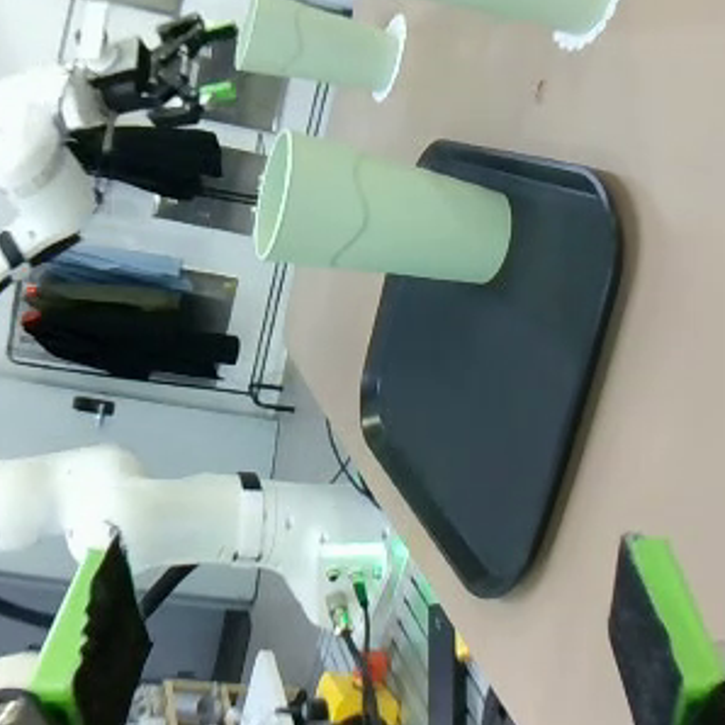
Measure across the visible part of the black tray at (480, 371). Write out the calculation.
True span ≈ 26.5 cm
Opposite edges: (432, 536), (536, 159)
Span in the image = √((536 - 432)² + (536 - 159)²) = 391 px
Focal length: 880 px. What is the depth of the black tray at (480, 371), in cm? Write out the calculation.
Depth = focal length · true span / span in the image = 880 · 26.5 / 391 = 59.6 cm
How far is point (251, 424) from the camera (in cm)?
449.5
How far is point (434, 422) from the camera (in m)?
0.65
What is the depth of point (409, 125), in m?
0.82
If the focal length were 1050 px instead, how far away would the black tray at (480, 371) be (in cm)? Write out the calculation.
Depth = focal length · true span / span in the image = 1050 · 26.5 / 391 = 71.2 cm
